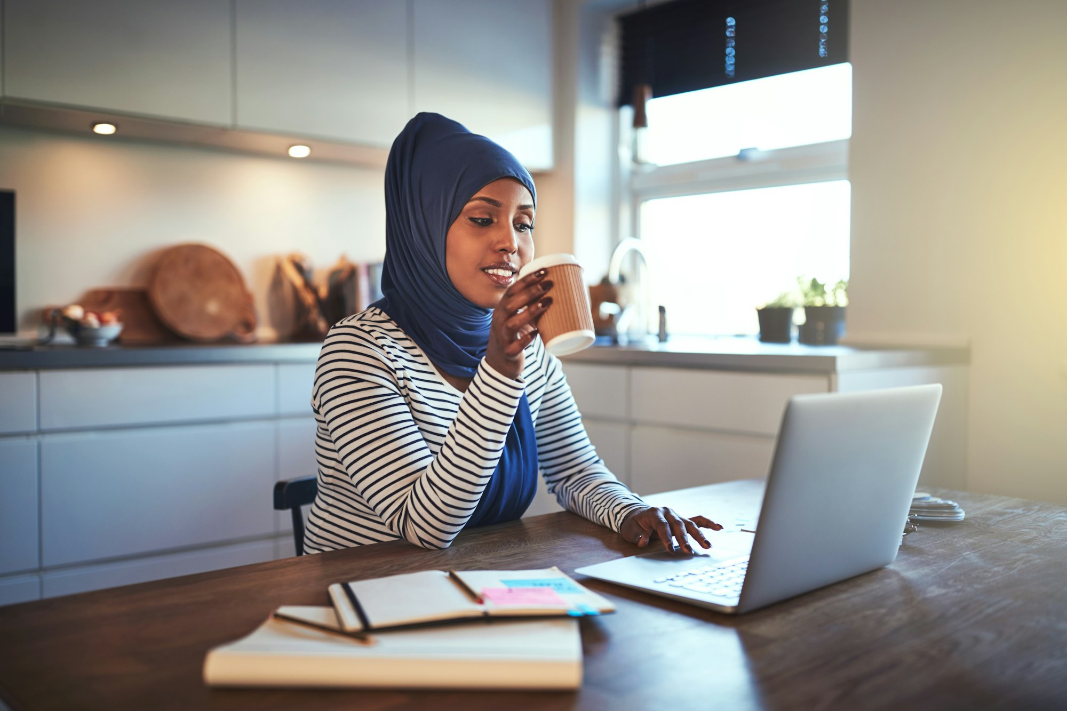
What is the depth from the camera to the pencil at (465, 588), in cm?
75.5
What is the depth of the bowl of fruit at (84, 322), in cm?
265.0
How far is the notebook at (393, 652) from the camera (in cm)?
62.4
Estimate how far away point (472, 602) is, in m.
0.73
